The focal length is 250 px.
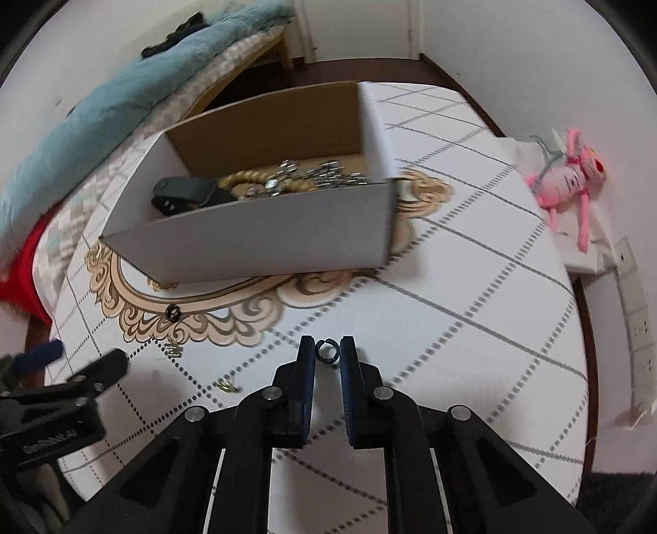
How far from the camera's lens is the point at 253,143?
0.612 ft

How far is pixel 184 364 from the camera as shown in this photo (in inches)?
5.57

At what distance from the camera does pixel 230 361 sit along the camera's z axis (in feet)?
0.457

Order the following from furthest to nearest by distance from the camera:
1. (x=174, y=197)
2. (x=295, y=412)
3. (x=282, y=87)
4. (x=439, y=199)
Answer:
1. (x=282, y=87)
2. (x=439, y=199)
3. (x=174, y=197)
4. (x=295, y=412)

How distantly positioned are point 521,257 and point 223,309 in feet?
0.686

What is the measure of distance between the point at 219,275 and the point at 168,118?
54.9 cm

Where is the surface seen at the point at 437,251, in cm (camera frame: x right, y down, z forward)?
(7.1, -1.8, 15.2)

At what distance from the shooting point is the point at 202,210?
101mm

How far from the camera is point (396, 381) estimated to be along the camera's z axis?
12.3cm

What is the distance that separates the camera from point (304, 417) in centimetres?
6.7

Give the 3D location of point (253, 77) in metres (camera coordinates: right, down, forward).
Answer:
(-0.584, -1.617, 1.495)

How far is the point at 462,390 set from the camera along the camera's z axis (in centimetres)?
11.4

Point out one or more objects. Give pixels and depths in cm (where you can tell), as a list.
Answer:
- small dark ring (327, 353)
- counter (472, 296): 13.6 cm
- cardboard box (262, 242): 12.7 cm

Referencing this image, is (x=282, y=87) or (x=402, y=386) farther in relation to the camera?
(x=282, y=87)

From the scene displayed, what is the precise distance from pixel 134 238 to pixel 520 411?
9.64 inches

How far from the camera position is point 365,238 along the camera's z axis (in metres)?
0.125

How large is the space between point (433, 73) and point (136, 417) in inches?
82.68

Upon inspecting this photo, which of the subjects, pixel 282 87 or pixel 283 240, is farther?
pixel 282 87
